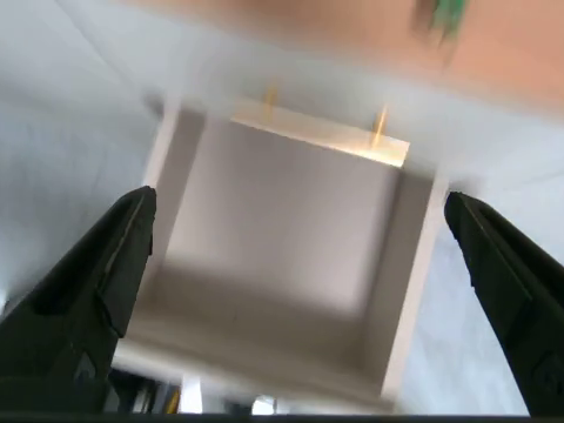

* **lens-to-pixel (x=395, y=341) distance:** 0.448 metres
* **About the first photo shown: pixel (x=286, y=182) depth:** 0.597 metres
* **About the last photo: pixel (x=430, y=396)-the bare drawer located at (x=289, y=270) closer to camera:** The bare drawer located at (x=289, y=270)
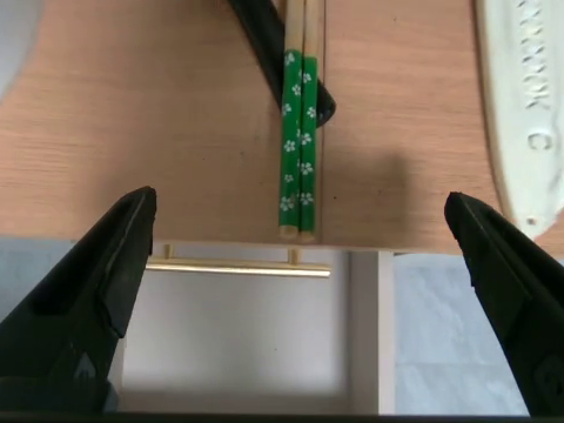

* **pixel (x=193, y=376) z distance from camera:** 0.544 metres
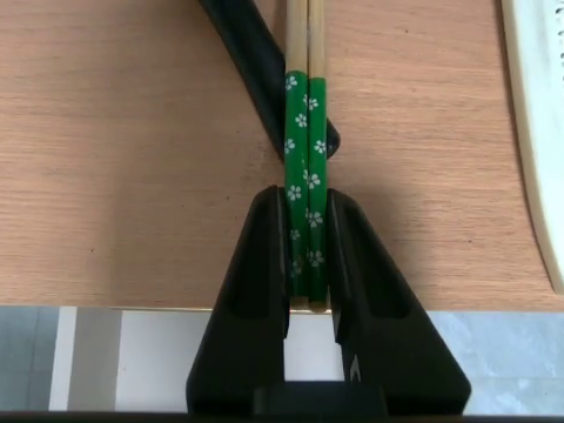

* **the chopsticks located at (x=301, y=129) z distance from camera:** 0.135 metres
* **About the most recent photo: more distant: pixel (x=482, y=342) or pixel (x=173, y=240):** Pixel (x=482, y=342)
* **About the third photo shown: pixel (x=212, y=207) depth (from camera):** 0.160 metres
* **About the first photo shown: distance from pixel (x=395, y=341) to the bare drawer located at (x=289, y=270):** 0.196 metres
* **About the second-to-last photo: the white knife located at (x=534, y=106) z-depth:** 0.200 metres
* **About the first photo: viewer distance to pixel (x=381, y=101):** 0.299 metres
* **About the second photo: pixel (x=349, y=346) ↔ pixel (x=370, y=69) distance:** 0.446 metres
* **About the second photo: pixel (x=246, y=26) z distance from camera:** 0.188 metres
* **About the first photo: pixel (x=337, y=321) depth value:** 0.588 metres
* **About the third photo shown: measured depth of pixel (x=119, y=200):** 0.157 metres
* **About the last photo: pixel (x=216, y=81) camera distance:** 0.168 metres
